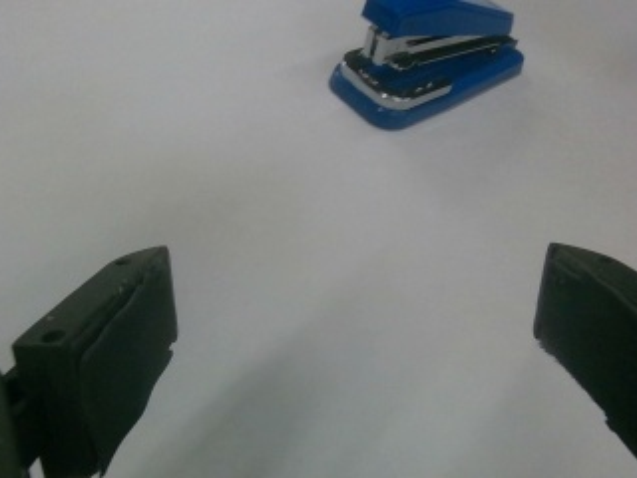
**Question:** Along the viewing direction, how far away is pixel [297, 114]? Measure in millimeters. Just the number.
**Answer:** 235

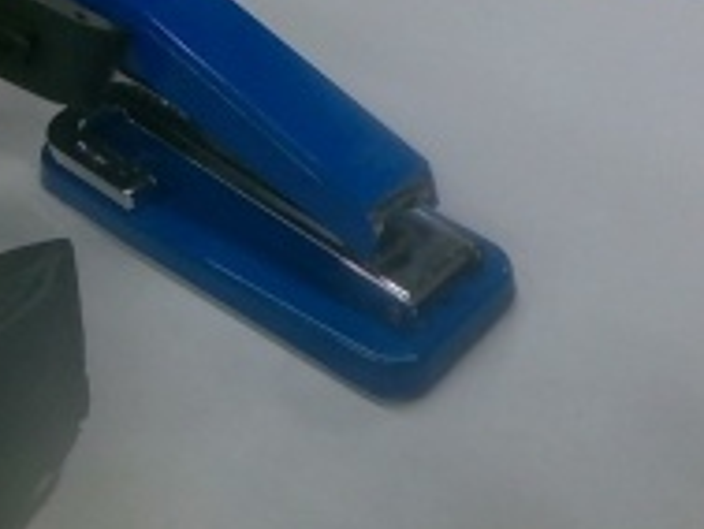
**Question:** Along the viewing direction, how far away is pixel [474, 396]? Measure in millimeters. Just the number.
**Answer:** 175

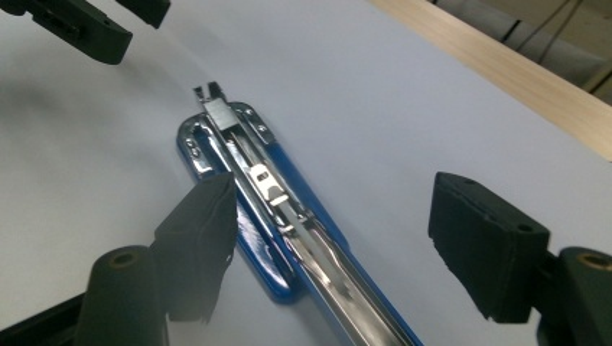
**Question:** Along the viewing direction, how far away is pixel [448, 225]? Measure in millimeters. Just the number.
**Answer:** 89

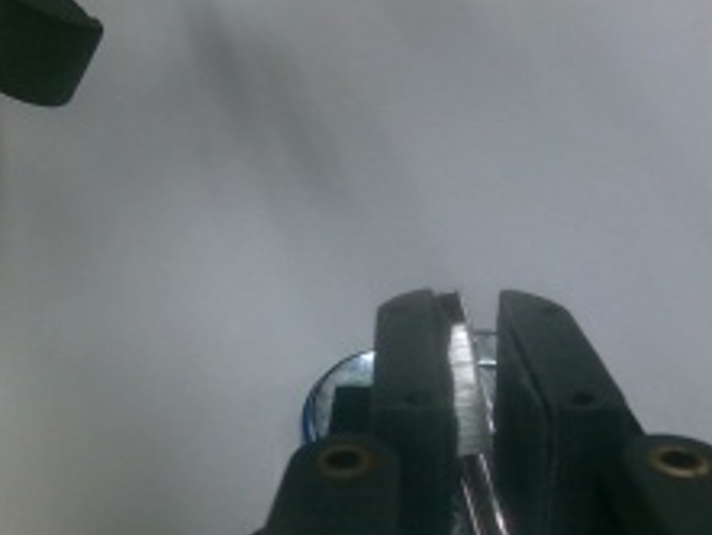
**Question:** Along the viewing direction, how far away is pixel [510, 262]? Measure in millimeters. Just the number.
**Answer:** 189

